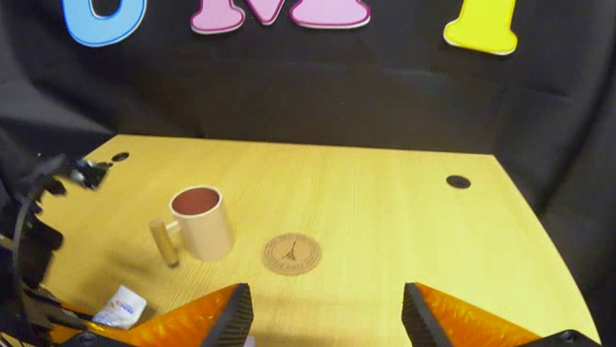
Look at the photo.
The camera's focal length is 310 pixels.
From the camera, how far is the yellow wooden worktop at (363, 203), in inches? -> 21.6 in, roughly.
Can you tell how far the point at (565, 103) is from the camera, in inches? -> That's 21.1 in.
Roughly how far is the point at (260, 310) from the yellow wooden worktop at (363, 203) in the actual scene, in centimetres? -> They're about 28.8 cm apart.
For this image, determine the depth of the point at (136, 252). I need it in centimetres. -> It's roughly 43.6 cm from the lens.
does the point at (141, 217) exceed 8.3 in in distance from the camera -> yes
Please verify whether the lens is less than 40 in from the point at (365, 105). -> yes
